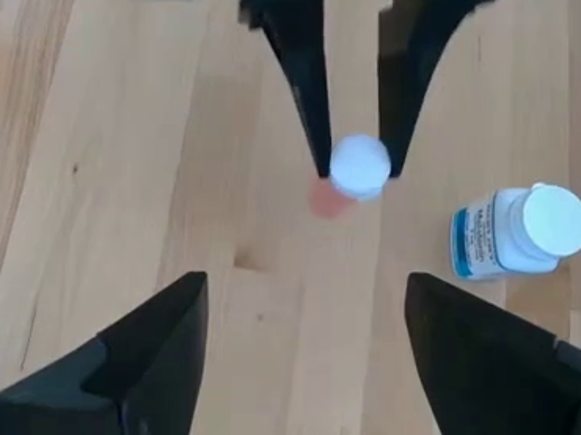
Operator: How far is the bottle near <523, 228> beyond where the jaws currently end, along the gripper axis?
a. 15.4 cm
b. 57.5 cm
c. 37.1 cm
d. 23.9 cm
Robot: a
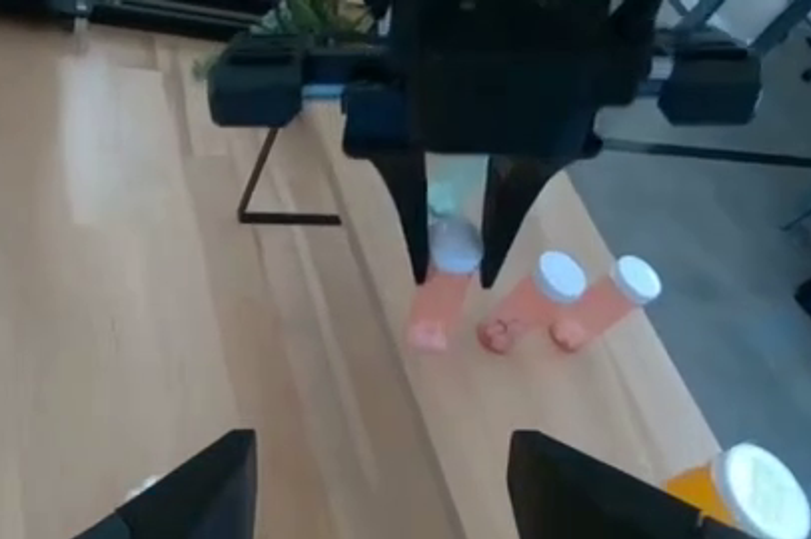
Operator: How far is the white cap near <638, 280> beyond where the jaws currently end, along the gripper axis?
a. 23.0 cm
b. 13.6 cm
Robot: a
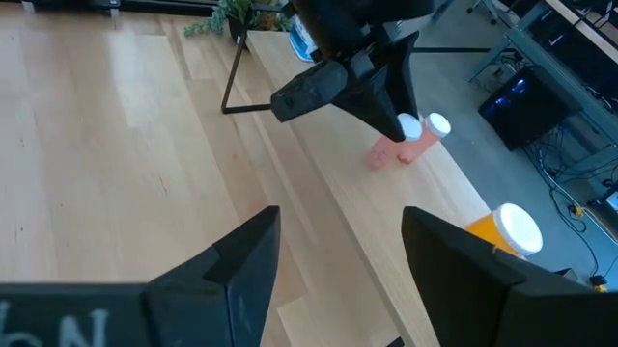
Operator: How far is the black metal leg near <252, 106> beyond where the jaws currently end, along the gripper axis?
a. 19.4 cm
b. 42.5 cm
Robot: b
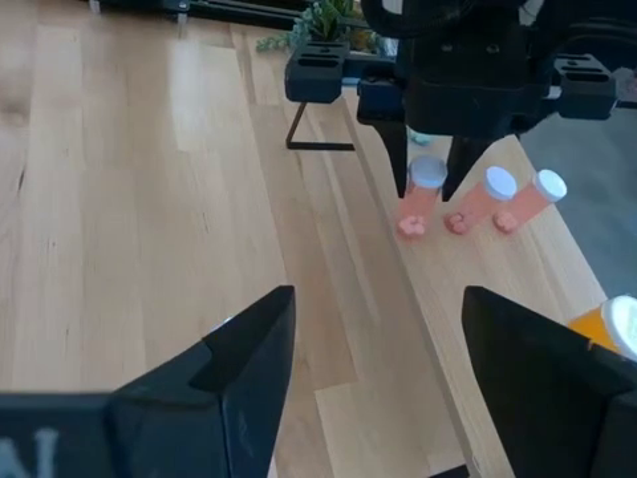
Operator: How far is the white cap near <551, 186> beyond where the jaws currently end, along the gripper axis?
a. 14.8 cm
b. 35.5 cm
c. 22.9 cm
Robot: c
